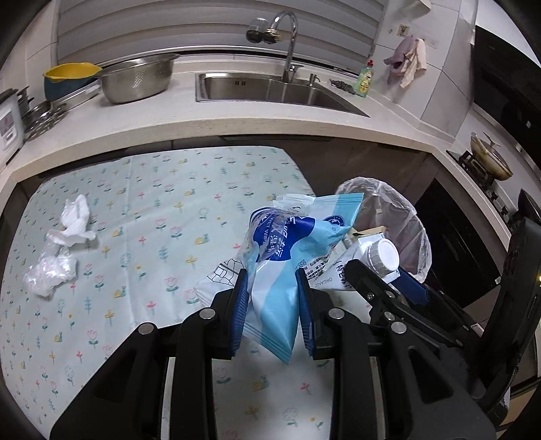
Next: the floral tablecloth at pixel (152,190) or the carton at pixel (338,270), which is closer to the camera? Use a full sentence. Measured from the camera, the closer of the floral tablecloth at pixel (152,190) and the carton at pixel (338,270) is the carton.
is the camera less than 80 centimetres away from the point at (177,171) yes
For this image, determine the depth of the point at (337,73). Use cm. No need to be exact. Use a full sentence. Looking through the camera, the point at (337,73) is about 90 centimetres away.
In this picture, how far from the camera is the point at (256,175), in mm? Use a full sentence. The point at (256,175) appears at a camera distance of 373 millimetres.
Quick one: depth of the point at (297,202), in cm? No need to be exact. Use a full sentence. The point at (297,202) is at a depth of 15 centimetres.
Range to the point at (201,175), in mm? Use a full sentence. Measured from the camera, the point at (201,175) is 354 millimetres away.
